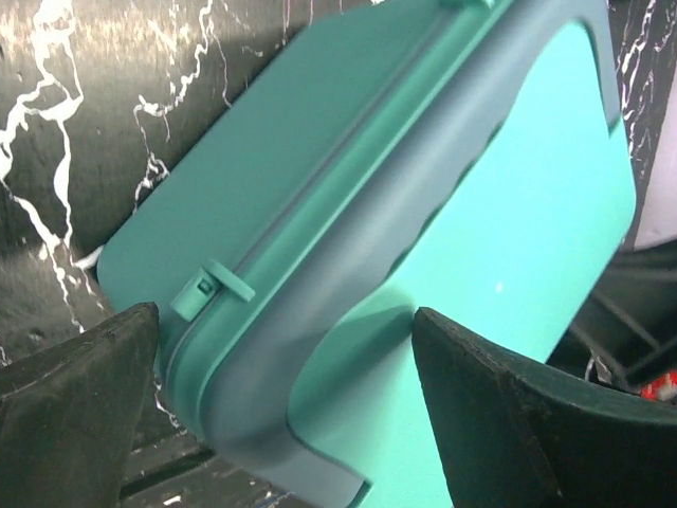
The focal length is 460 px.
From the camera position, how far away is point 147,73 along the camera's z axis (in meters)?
0.221

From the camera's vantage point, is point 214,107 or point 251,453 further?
point 214,107

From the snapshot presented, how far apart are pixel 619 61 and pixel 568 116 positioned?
438 mm

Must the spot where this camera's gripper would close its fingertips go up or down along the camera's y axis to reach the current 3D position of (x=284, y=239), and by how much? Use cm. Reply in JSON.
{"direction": "up", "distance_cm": 2.3}

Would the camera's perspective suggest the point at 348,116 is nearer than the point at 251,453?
No

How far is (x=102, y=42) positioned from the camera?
20.5 cm

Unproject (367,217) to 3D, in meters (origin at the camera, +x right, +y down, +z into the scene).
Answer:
(0.008, -0.010, 0.132)

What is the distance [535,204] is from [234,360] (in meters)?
0.130

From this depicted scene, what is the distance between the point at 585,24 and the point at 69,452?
20.5 centimetres

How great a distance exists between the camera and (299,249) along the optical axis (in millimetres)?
129

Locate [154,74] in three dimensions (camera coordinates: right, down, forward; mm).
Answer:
(-93, -91, 224)

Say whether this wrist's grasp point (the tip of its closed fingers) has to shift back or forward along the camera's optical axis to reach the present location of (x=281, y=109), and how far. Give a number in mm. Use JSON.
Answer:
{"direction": "forward", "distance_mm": 48}

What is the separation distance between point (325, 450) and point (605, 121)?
0.174 m

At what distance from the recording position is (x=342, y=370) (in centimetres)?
13.9

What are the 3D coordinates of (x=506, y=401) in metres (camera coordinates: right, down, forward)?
(0.031, 0.027, 0.087)

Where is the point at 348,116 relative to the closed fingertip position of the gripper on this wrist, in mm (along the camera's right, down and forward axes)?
(21, -66, 10)

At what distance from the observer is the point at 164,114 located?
23.1 centimetres

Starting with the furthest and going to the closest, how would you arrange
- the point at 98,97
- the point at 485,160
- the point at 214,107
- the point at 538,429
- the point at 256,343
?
1. the point at 214,107
2. the point at 98,97
3. the point at 485,160
4. the point at 256,343
5. the point at 538,429

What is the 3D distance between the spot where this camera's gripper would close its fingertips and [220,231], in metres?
0.037

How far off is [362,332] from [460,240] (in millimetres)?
48

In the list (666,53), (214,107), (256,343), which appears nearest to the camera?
(256,343)

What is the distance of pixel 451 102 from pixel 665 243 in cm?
20.5

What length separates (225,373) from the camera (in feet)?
0.390

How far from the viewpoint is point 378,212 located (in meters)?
0.133

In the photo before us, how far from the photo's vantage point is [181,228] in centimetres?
17.9

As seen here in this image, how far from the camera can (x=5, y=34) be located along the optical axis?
0.591 feet
